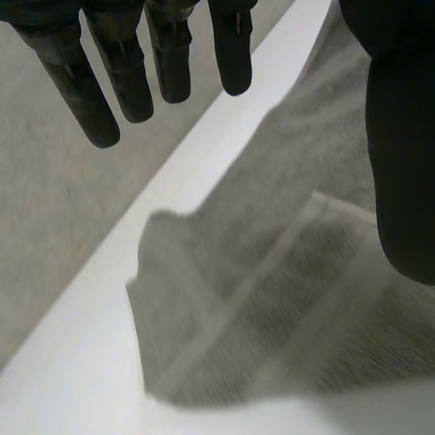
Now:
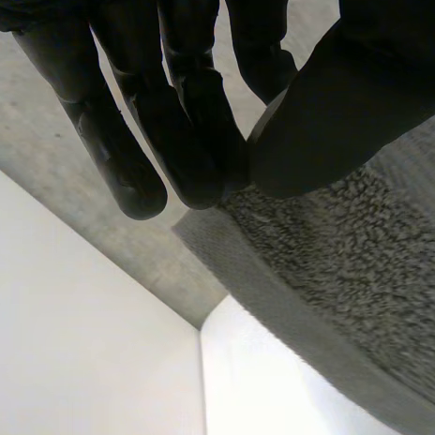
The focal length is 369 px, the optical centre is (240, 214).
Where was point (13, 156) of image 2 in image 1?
out of view
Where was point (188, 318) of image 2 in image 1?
out of view
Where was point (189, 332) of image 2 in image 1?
out of view
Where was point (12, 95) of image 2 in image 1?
out of view
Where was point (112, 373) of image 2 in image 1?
out of view
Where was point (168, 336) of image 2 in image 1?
out of view
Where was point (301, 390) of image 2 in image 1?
out of view
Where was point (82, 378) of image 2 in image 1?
out of view
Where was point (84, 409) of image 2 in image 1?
out of view
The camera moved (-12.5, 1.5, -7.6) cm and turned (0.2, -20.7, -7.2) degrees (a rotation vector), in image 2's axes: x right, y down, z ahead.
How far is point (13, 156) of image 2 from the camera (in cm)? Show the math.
Match in image 1: out of view, so can't triangulate
Depth ≈ 68.7 cm
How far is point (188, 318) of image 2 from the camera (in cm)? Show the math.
Match in image 1: out of view, so can't triangulate
Depth ≈ 80.5 cm
